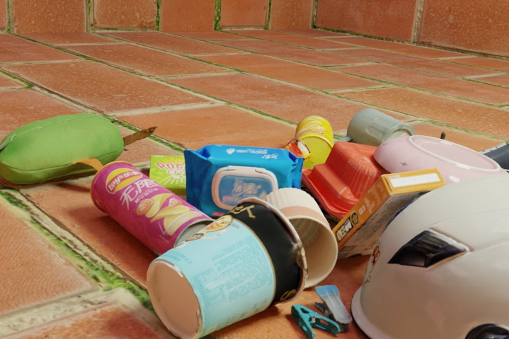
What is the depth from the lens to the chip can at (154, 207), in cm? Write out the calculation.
Opposite edges: (79, 162), (190, 236)
Physical span parallel to the image plane ~ 15.6 cm
Apparent span = sqrt((190 - 79)**2 + (236 - 162)**2) = 133 px
Focal length ~ 650 px
Distance from the camera = focal length * physical span / apparent span = 650 * 15.6 / 133 = 76.2 cm
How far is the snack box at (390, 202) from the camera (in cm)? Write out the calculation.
Opposite edges: (337, 257), (434, 168)
Physical span parallel to the image plane ~ 14.5 cm
Apparent span = sqrt((434 - 337)**2 + (257 - 168)**2) = 132 px
Distance from the camera = focal length * physical span / apparent span = 650 * 14.5 / 132 = 71.4 cm
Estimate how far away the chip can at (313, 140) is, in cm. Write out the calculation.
Opposite edges: (311, 115), (311, 168)
Physical span parallel to the image plane ~ 8.9 cm
Apparent span = 168 - 115 = 53 px
Distance from the camera = focal length * physical span / apparent span = 650 * 8.9 / 53 = 109.2 cm
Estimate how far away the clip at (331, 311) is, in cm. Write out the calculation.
Opposite edges: (321, 285), (344, 331)
Physical span parallel to the image plane ~ 5.0 cm
Apparent span = sqrt((344 - 321)**2 + (331 - 285)**2) = 51 px
Distance from the camera = focal length * physical span / apparent span = 650 * 5.0 / 51 = 63.7 cm
